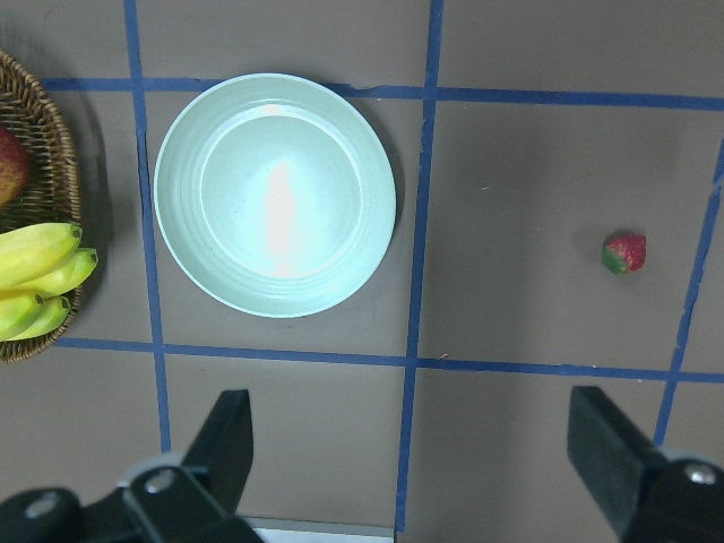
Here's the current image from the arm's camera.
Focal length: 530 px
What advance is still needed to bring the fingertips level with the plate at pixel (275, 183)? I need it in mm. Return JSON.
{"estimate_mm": 296}
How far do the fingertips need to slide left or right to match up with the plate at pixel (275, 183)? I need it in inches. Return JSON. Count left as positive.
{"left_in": 3.9}
